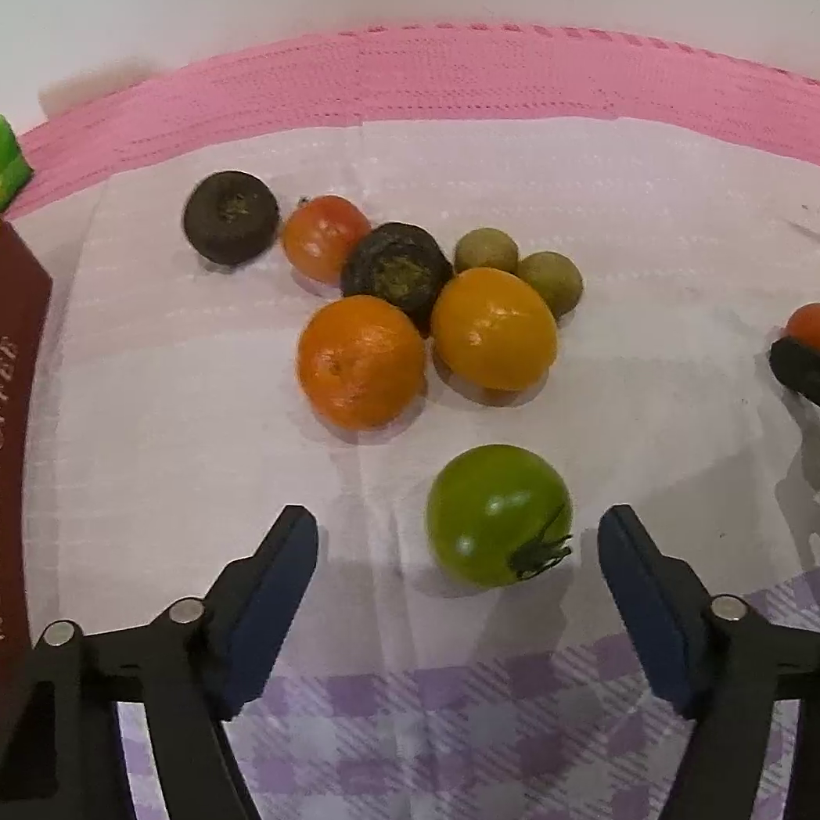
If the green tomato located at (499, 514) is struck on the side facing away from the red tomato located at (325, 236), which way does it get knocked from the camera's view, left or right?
left
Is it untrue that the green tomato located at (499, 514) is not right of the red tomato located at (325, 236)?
yes
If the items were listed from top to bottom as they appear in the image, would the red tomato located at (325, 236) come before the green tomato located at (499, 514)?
yes
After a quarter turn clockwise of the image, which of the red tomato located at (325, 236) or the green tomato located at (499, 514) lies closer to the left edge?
the green tomato
